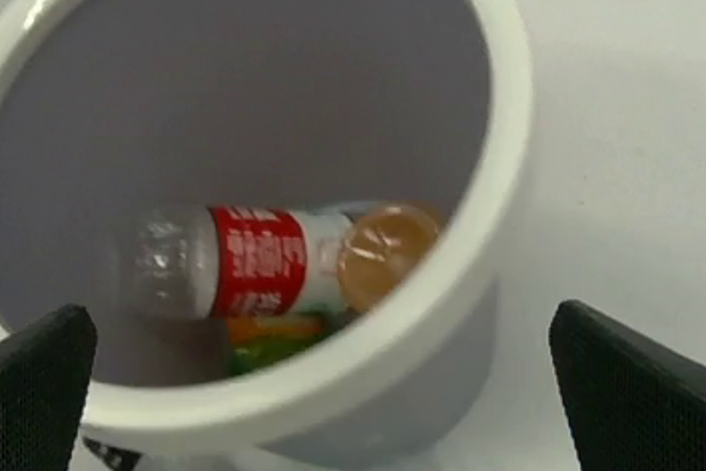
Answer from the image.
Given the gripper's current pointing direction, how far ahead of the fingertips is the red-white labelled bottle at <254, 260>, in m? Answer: 0.169 meters
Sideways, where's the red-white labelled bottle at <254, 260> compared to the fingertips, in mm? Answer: left: 39 millimeters
